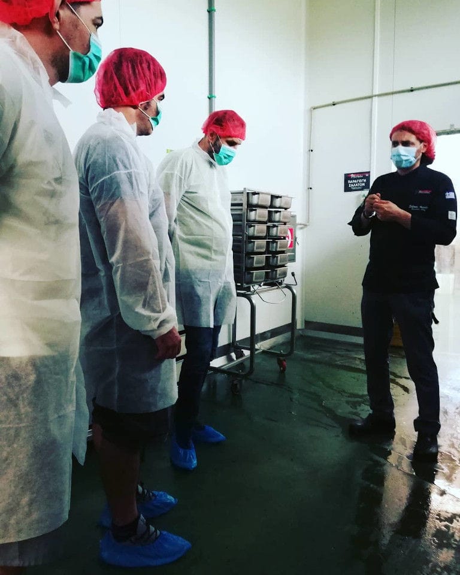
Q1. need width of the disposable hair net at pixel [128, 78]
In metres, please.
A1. Width-wise, the disposable hair net at pixel [128, 78] comes in at 0.25 m.

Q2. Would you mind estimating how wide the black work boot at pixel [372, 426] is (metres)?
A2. Measured across, the black work boot at pixel [372, 426] comes to 0.12 m.

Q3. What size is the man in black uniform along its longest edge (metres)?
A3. A ruler laid along the man in black uniform would read about 1.64 m.

